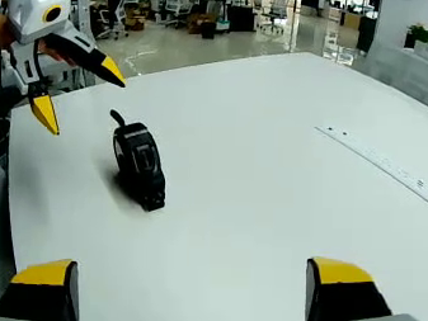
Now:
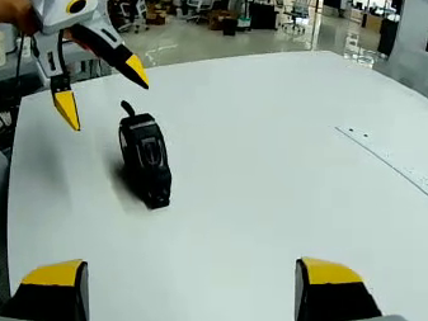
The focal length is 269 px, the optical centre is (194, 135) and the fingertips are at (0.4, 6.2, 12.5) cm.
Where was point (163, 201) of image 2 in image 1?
[158, 203]
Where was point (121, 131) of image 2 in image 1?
[116, 140]
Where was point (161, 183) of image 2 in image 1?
[156, 186]
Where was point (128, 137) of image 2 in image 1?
[124, 146]
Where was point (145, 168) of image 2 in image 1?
[140, 173]
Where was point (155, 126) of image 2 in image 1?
[148, 134]
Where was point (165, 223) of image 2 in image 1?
[162, 226]
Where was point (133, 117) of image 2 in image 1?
[126, 126]
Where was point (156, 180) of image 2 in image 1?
[151, 184]
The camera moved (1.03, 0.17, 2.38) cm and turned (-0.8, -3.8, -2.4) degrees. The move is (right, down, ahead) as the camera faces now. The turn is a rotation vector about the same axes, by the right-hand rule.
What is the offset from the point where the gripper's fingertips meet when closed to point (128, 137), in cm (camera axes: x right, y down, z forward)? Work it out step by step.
In image 1: (124, 146)
Lens distortion: too large to triangulate
Depth by eye ≈ 31.1 cm
Right of the camera = (x − centre x) × depth ÷ focal length = (128 − 194) × 31.1 ÷ 269 = -7.6 cm
Down from the camera = (y − centre y) × depth ÷ focal length = (137 − 135) × 31.1 ÷ 269 = 0.2 cm
From the fingertips = (right, down, depth) − fingertips = (-7.6, 0.2, 31.1) − (0.4, 6.2, 12.5) = (-8.0, -6.0, 18.6) cm
Is that point where the fingertips would close? no
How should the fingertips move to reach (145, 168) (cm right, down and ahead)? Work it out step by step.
In image 1: (140, 173)
Lens distortion: small
Without the rotation = (140, 173) rotated by (0.8, 3.8, 2.4) degrees = (157, 167)
Parallax in x = 157 − 145 = 12 px
Pixels from centre = 157 − 194 = -37 px
Depth = (focal length × move right − pixels from centre × move ahead) ÷ parallax = (269 × 1.03 − (-37) × 2.38) ÷ 12 = (277.07 − (-88.06)) ÷ 12 = 365.13 ÷ 12 = 30.4 cm
Right of the camera = (x − centre x) × depth ÷ focal length = (145 − 194) × 30.4 ÷ 269 = -5.5 cm
Down from the camera = (y − centre y) × depth ÷ focal length = (168 − 135) × 30.4 ÷ 269 = 3.7 cm
From the fingertips = (right, down, depth) − fingertips = (-5.5, 3.7, 30.4) − (0.4, 6.2, 12.5) = (-5.9, -2.5, 17.9) cm
Is that point where the fingertips would close? no
